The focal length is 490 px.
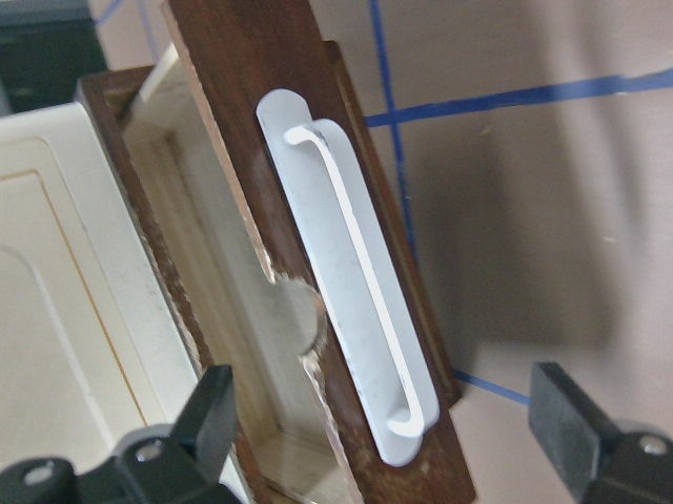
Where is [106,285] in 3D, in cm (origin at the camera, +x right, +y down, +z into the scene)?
(-14.6, 2.1, 30.2)

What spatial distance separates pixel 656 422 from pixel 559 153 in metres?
0.19

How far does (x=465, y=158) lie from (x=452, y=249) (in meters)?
0.08

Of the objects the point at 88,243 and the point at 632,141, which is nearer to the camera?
the point at 632,141

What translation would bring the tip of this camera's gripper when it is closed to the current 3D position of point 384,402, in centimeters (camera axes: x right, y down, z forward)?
(0.9, 3.9, 9.2)

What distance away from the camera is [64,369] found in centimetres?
28.4

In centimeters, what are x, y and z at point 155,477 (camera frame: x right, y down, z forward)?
(-3.5, 4.2, 9.1)

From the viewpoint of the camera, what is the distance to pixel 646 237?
0.921 feet

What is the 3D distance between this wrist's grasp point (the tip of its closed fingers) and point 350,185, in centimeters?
9.1

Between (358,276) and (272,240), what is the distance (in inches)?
1.81

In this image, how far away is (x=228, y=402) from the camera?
0.450 ft

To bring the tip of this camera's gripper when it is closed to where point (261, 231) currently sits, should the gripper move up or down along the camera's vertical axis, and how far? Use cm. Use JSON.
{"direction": "up", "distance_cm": 4.7}

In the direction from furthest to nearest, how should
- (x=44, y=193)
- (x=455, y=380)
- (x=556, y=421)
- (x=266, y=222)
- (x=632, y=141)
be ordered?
(x=455, y=380) → (x=44, y=193) → (x=632, y=141) → (x=266, y=222) → (x=556, y=421)

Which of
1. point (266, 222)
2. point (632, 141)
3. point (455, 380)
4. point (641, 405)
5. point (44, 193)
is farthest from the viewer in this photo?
point (455, 380)

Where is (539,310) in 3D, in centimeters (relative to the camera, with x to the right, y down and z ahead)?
(14.1, 4.3, 35.6)

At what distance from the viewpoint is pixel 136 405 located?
0.30 m

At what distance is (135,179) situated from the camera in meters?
0.31

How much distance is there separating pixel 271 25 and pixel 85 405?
238mm

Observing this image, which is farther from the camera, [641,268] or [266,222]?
[641,268]

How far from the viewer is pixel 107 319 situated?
300 mm

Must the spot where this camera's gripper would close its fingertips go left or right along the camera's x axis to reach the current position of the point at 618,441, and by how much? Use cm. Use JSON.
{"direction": "right", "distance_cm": 4.6}

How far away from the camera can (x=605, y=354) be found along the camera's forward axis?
32.9 centimetres

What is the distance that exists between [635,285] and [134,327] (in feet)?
1.01

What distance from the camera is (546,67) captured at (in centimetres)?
28.7

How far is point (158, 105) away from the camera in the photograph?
30.3 centimetres

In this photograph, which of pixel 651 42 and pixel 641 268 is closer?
pixel 651 42

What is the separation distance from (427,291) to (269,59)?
26.0 centimetres
